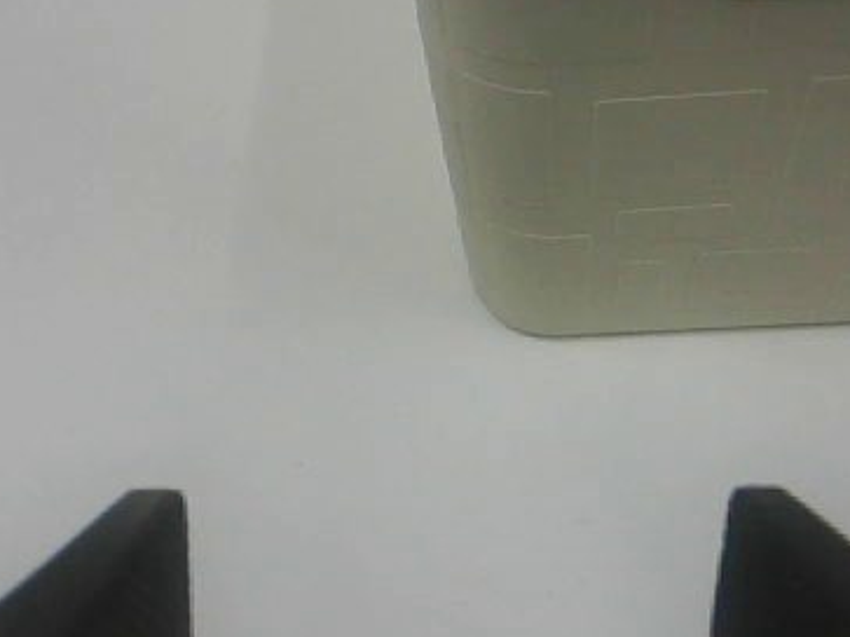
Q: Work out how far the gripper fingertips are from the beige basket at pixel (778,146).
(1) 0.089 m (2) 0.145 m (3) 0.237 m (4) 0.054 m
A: (3)
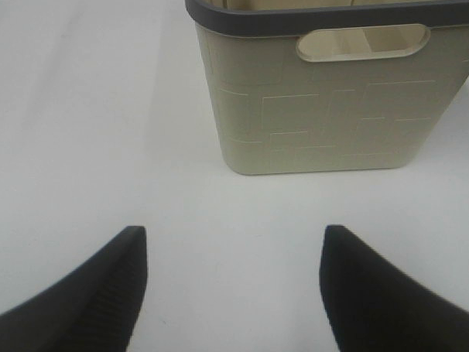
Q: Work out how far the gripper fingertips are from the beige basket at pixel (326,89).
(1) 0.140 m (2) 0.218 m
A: (2)
